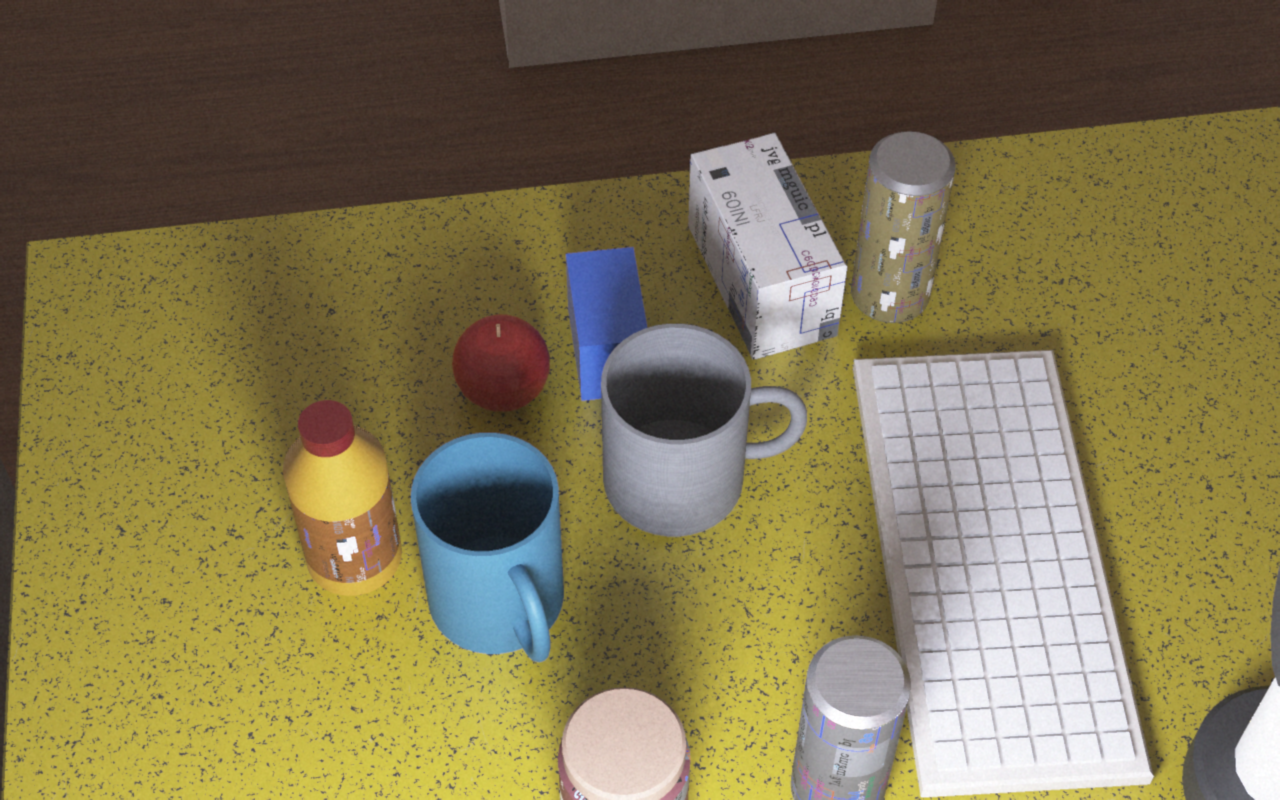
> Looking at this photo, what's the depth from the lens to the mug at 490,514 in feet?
3.8
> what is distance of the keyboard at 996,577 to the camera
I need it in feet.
3.8
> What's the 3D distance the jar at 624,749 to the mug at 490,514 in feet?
0.8
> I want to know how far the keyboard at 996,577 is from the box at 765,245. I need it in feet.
0.8
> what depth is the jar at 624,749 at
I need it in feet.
3.2
